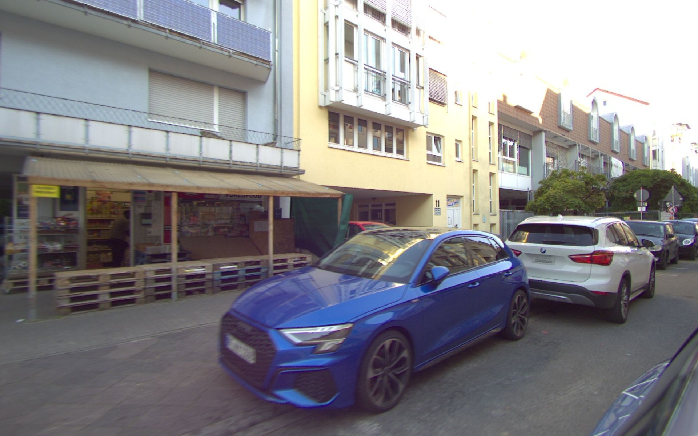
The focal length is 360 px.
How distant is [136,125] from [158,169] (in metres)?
0.99

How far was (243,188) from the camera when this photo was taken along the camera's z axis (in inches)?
295

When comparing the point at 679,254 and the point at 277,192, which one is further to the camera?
the point at 679,254

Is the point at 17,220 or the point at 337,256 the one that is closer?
the point at 337,256

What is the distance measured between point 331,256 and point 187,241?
6.57m

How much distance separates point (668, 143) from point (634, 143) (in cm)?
1421

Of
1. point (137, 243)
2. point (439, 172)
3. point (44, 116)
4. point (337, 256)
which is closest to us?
point (337, 256)

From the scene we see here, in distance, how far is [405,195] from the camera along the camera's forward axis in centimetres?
1801

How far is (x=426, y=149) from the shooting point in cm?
1640

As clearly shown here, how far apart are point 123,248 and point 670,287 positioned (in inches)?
542

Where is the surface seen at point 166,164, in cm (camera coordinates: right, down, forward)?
(-440, -119, 893)

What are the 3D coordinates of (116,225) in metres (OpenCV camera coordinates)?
(-6.39, 0.33, 10.12)

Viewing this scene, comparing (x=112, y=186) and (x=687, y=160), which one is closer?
(x=112, y=186)

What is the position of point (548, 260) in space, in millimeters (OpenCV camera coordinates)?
(3167, 700, 5607)

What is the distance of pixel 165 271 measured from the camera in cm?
687

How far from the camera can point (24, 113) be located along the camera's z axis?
6781mm

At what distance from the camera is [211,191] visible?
23.2 ft

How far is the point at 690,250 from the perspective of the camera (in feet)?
46.4

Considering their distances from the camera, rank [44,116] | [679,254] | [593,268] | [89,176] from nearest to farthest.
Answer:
[593,268] → [89,176] → [44,116] → [679,254]

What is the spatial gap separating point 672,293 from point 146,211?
12.1 meters

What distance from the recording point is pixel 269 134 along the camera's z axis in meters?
11.1

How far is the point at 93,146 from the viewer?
830 centimetres

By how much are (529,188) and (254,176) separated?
22.2 metres
